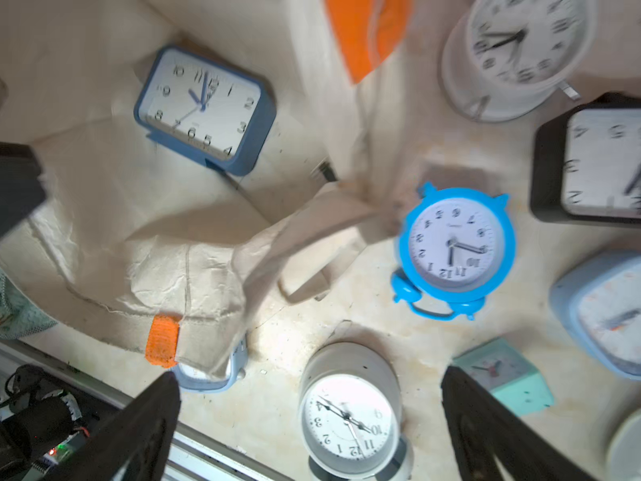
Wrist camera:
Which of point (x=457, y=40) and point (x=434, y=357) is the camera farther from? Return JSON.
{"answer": "point (x=434, y=357)"}
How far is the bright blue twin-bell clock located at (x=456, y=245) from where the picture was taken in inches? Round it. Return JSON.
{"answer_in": 11}
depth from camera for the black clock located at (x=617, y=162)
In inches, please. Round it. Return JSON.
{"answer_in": 10}
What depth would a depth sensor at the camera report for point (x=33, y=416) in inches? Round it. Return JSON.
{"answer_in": 13}
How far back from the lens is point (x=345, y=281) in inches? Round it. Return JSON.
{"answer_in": 13}
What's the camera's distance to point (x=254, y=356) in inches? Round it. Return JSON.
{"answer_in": 13}
